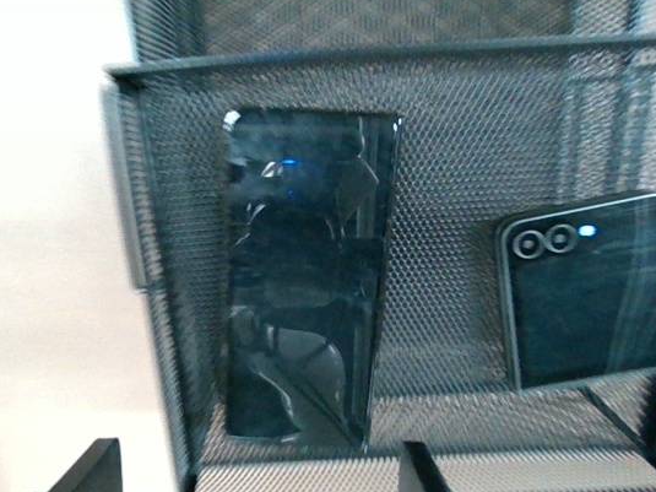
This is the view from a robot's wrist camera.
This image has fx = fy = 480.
Question: my fingertips and the phone at (589, 269), less than 0.1 metres apart? True or false?
Answer: False.

